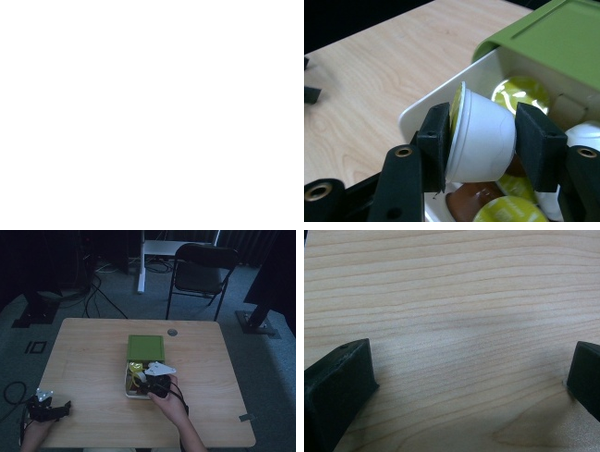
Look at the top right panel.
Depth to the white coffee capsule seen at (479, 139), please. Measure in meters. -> Its depth is about 0.085 m.
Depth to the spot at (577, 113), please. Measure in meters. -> Its depth is about 0.170 m.
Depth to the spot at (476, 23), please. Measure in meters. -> Its depth is about 0.429 m.
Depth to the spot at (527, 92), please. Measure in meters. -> Its depth is about 0.187 m.
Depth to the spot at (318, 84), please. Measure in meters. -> Its depth is about 0.328 m.
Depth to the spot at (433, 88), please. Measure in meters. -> Its depth is about 0.307 m.
